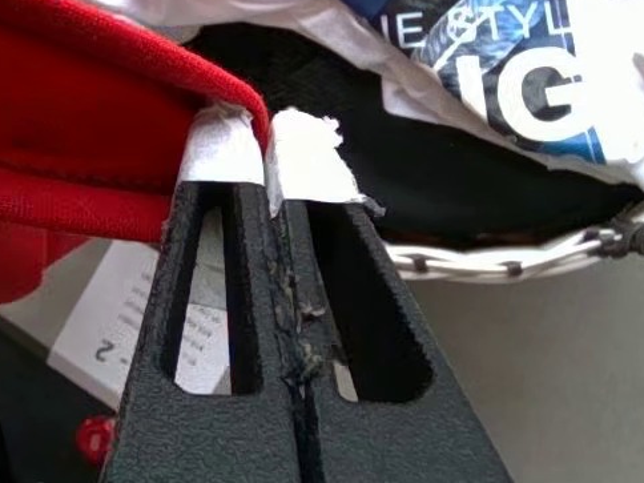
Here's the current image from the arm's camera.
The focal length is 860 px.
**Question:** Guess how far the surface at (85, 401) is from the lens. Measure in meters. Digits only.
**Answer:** 0.539

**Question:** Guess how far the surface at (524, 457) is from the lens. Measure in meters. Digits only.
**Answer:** 0.759

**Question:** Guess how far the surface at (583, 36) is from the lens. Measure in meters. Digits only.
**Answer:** 0.429

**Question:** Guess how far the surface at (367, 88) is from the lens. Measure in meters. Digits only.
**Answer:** 0.464

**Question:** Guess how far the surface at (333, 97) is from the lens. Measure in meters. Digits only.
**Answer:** 0.469

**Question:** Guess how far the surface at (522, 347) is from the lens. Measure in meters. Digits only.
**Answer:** 0.762

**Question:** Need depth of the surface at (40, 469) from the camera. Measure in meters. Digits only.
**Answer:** 0.545

